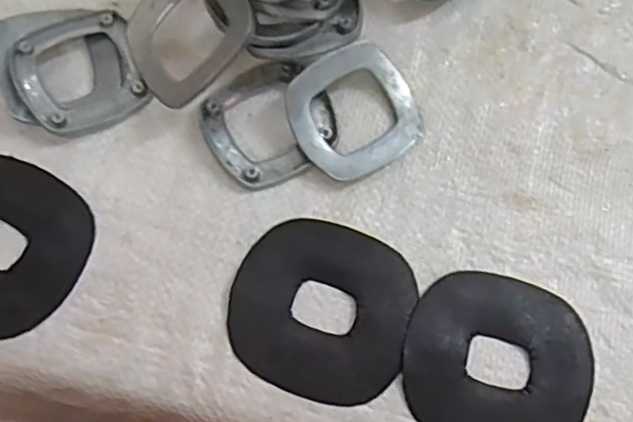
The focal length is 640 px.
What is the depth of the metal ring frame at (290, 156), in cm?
30.7
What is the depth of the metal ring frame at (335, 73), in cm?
30.4
